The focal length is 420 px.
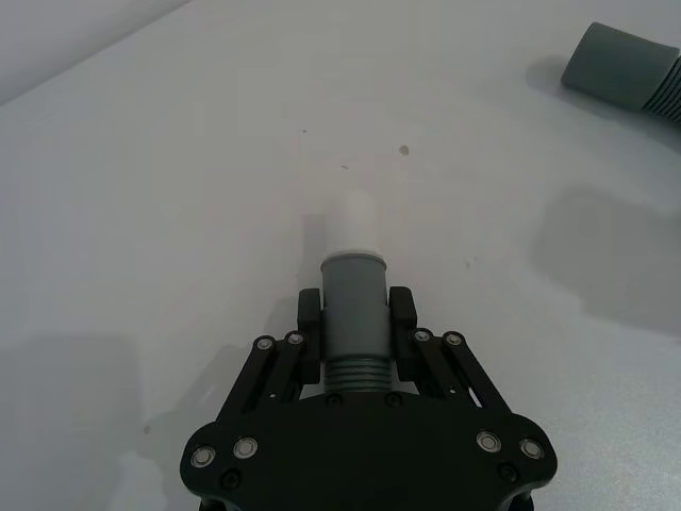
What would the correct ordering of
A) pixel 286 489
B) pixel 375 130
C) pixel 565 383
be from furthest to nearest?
pixel 375 130, pixel 565 383, pixel 286 489

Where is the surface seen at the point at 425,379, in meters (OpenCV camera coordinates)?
(0.029, 0.041, 0.140)

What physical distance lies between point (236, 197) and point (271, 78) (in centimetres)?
8.2

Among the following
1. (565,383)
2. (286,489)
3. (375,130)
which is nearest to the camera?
(286,489)

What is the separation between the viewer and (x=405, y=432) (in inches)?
3.96

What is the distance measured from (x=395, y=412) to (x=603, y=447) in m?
0.094

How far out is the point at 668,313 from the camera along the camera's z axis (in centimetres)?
16.8

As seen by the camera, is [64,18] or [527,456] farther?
[64,18]

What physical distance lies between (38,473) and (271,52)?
0.768 feet

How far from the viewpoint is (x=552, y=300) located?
17.1cm

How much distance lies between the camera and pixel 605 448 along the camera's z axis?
0.146 m

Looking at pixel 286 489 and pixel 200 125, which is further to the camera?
pixel 200 125

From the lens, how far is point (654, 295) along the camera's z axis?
172 mm

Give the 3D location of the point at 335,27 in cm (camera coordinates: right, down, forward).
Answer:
(-0.2, -14.2, 25.7)

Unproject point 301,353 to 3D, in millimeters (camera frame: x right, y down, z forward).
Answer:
(-13, 33, 143)

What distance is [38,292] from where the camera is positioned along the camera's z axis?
185mm

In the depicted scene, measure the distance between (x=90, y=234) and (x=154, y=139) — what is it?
0.061 m

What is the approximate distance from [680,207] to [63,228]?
289 mm

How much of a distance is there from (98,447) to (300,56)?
0.221m

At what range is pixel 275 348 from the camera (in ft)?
0.472

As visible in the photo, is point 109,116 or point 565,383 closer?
point 565,383

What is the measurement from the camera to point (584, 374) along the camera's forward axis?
0.158m

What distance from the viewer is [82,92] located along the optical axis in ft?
0.799
